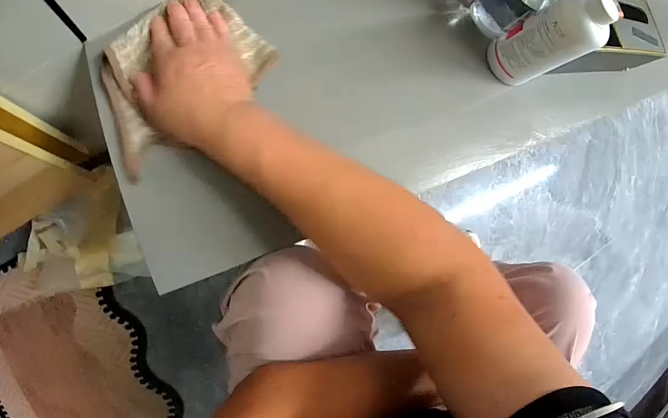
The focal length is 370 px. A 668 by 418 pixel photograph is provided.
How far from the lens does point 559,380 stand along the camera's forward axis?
19.4 centimetres

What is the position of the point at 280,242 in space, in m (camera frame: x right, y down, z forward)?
(-0.048, 0.030, 0.334)

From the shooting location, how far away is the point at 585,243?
1015 mm

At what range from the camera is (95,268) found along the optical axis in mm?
612

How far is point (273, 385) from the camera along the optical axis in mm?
246

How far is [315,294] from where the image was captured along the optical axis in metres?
0.295

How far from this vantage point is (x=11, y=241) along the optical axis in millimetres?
616

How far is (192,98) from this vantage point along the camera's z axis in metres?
0.275

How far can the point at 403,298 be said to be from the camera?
0.273 metres

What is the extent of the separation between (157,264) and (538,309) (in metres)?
0.402

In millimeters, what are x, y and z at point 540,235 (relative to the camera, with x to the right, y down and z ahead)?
(588, 71, 944)

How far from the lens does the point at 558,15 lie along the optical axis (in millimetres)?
271

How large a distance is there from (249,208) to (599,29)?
376 millimetres

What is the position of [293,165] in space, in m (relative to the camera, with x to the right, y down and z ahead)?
(-0.030, -0.032, 0.274)
